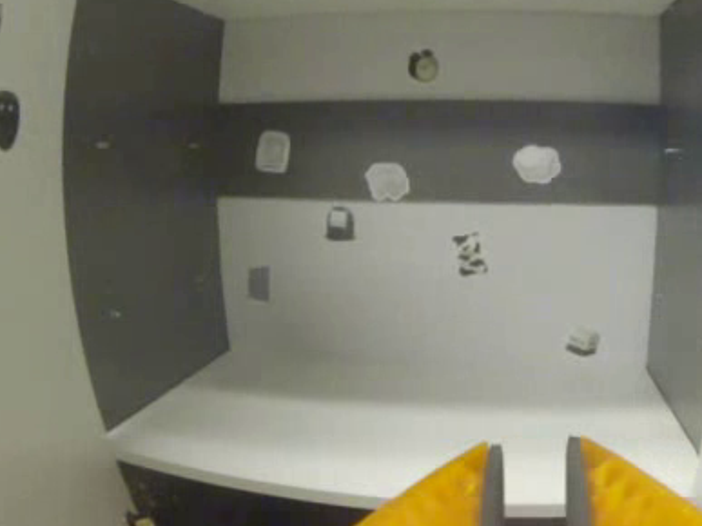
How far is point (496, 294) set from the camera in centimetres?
62.6

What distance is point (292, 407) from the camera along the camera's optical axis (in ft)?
1.88

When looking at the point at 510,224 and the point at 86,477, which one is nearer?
the point at 86,477

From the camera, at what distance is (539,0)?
18.99 inches

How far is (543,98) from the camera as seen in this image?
0.56m

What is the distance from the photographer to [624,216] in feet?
1.86

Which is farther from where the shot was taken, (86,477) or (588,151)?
(588,151)

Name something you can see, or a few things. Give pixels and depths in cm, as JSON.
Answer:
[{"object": "bottom shelf", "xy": [378, 438], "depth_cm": 51.0}]

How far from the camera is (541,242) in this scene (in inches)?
23.59

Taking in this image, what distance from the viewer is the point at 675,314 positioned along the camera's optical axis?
47.7 centimetres

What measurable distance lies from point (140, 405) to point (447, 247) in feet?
1.24

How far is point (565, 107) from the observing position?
1.818 feet

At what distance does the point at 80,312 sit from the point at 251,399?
0.21 metres

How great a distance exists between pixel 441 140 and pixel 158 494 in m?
0.51

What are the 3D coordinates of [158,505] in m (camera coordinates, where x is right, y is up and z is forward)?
(-0.211, -0.273, 0.521)

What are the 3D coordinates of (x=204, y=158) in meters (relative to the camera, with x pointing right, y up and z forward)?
(-0.171, 0.127, 0.637)

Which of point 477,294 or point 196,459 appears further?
point 477,294

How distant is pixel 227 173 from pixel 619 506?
0.62 m
